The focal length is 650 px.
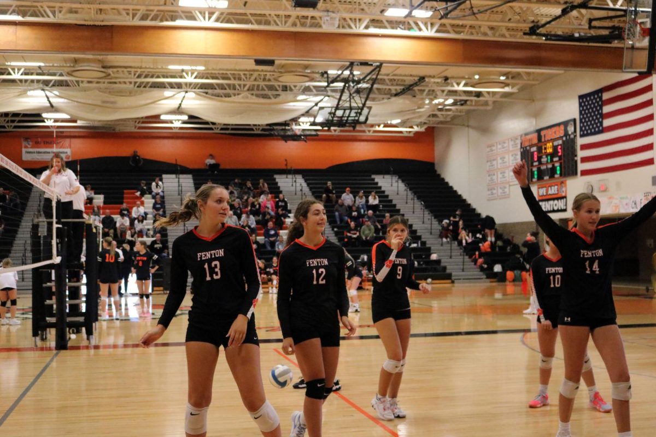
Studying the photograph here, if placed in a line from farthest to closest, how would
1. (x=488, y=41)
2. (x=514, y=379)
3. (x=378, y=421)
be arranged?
1. (x=488, y=41)
2. (x=514, y=379)
3. (x=378, y=421)

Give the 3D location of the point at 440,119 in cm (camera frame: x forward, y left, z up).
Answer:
(3231, -560, 492)

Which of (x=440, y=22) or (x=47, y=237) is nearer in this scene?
(x=47, y=237)

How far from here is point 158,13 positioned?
17578mm

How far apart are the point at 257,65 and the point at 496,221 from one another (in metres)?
15.1

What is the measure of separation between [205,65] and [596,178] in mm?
13925

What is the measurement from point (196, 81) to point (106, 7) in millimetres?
7110

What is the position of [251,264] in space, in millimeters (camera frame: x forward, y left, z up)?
(3963, 464, -281)

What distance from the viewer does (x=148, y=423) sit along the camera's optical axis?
5594mm

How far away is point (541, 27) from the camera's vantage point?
1691 cm

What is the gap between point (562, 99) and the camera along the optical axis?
24.5m

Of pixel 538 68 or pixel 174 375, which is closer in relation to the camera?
pixel 174 375

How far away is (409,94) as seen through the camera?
27328mm

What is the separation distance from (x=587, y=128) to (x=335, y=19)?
454 inches

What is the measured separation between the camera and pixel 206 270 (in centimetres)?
390

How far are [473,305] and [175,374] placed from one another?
33.6ft

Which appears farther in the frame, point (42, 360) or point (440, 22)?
point (440, 22)

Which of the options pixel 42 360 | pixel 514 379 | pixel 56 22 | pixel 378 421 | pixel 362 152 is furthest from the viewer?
pixel 362 152

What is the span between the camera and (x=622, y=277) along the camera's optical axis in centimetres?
2716

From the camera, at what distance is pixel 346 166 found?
1410 inches

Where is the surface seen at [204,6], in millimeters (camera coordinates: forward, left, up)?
(15562, 2946, 5075)

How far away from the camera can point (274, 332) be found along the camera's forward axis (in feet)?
38.3

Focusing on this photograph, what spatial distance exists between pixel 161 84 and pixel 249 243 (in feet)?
76.9
